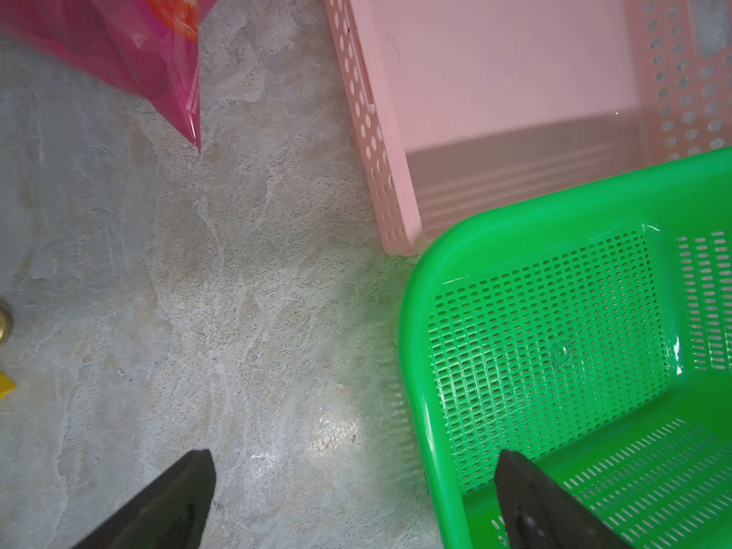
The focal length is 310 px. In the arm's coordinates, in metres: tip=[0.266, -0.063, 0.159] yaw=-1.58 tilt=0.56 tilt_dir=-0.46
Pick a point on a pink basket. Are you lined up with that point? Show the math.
Pink basket: at (522, 99)
Spot straight below the gripper: (309, 359)
Error right in the picture ≈ 0.194 m
Error up in the picture ≈ 0.213 m
Picture right, in the arm's axes = (cos(yaw), sin(yaw)) = (cos(-1.58), sin(-1.58)) = (-0.009, -1.000)
Picture up, in the arm's axes = (-sin(yaw), cos(yaw)) = (1.000, -0.009)
Move = error right · picture right + error up · picture up = 0.194 · (-0.009, -1.000) + 0.213 · (1.000, -0.009) = (0.211, -0.196) m
Target = tip + move = (0.266, -0.063) + (0.211, -0.196) = (0.477, -0.259) m
Distance to move = √(0.211² + (-0.196)²) = 0.288 m
Lined up (within 0.02 m)? 0.288 ≥ 0.02, so no
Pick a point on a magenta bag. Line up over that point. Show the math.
Magenta bag: at (128, 40)
Spot straight below the gripper: (309, 359)
Error right in the picture ≈ -0.087 m
Error up in the picture ≈ 0.153 m
Picture right, in the arm's axes = (cos(yaw), sin(yaw)) = (cos(-1.58), sin(-1.58)) = (-0.009, -1.000)
Picture up, in the arm's axes = (-sin(yaw), cos(yaw)) = (1.000, -0.009)
Move = error right · picture right + error up · picture up = -0.087 · (-0.009, -1.000) + 0.153 · (1.000, -0.009) = (0.154, 0.086) m
Target = tip + move = (0.266, -0.063) + (0.154, 0.086) = (0.420, 0.023) m
Distance to move = √(0.154² + 0.086²) = 0.176 m
Lined up before the move (within 0.02 m)? 0.176 ≥ 0.02, so no
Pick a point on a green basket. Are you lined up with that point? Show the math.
Green basket: at (604, 334)
Spot straight below the gripper: (309, 359)
Error right in the picture ≈ 0.288 m
Error up in the picture ≈ 0.008 m
Picture right, in the arm's axes = (cos(yaw), sin(yaw)) = (cos(-1.58), sin(-1.58)) = (-0.009, -1.000)
Picture up, in the arm's axes = (-sin(yaw), cos(yaw)) = (1.000, -0.009)
Move = error right · picture right + error up · picture up = 0.288 · (-0.009, -1.000) + 0.008 · (1.000, -0.009) = (0.005, -0.288) m
Target = tip + move = (0.266, -0.063) + (0.005, -0.288) = (0.271, -0.351) m
Distance to move = √(0.005² + (-0.288)²) = 0.288 m
Lined up (within 0.02 m)? 0.288 ≥ 0.02, so no
